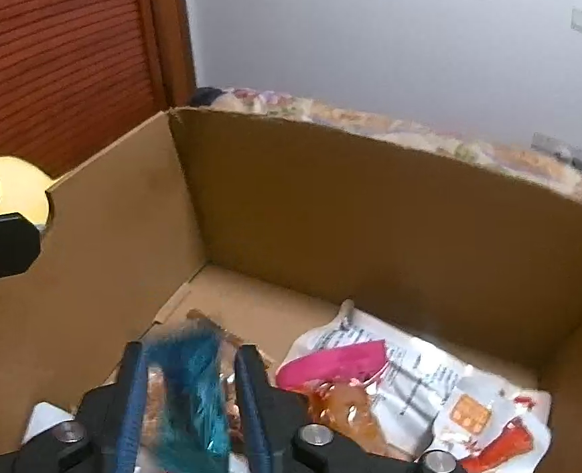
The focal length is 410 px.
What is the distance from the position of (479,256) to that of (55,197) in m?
0.23

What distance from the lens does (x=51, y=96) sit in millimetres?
759

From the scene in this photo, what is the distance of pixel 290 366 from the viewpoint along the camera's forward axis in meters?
0.21

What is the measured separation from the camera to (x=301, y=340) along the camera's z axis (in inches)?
9.68

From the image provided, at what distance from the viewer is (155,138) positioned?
238 mm

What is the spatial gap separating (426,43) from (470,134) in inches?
18.29

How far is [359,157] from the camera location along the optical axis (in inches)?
8.73

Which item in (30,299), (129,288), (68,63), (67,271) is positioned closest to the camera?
(30,299)

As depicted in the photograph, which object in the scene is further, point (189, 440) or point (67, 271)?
point (67, 271)

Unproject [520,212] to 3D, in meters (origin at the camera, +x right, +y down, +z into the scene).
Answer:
(0.126, -0.013, 0.199)

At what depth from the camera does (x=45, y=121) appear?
0.76 meters

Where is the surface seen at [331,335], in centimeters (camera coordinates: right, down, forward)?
(2.6, 5.9, 24.5)

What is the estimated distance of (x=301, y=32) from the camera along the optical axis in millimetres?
1788

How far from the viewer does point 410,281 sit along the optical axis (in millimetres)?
251

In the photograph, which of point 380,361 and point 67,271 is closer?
point 67,271

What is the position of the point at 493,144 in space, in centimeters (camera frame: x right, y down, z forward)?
(61.9, -26.8, 111.1)

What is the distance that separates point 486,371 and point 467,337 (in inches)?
1.07

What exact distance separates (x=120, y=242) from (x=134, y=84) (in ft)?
3.08

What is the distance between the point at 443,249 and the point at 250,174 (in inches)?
4.94

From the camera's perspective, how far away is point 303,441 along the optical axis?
0.08m

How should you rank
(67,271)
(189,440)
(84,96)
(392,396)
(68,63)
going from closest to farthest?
(189,440) < (67,271) < (392,396) < (68,63) < (84,96)

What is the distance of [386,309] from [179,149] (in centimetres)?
17.3

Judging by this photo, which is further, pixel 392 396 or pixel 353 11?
pixel 353 11
